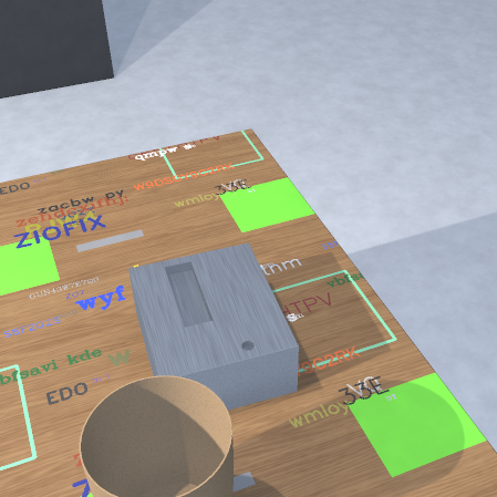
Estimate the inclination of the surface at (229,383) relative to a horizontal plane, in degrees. approx. 90°
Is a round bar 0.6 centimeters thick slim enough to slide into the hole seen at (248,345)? yes
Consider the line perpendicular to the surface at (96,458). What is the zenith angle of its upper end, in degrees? approx. 88°
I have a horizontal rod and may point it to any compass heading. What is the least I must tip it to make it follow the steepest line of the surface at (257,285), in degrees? approx. 0°
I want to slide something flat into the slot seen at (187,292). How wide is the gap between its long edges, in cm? approx. 2.6 centimeters
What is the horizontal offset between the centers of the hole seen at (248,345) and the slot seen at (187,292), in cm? approx. 8.7 centimeters
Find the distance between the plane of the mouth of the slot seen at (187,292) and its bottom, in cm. approx. 1.1 centimeters
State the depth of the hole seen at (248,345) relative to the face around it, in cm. approx. 0.6 centimeters
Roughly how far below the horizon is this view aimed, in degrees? approx. 40°
